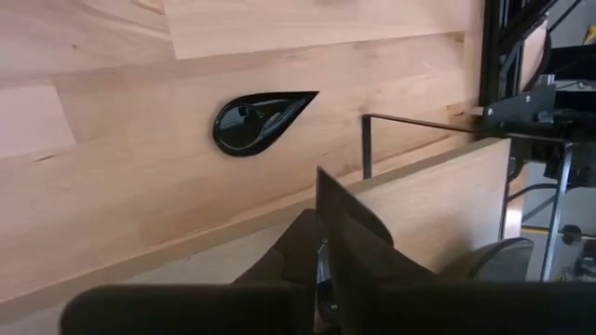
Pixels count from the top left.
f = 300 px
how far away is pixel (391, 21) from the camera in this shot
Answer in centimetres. roughly 32.4 cm
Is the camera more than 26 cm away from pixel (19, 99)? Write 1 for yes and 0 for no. 0
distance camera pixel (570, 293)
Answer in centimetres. roughly 3.5 cm
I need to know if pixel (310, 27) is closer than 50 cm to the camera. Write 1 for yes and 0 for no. 1
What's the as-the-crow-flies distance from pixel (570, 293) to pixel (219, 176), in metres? roughly 0.248 m
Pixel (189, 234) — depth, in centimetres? roughly 25.9 cm
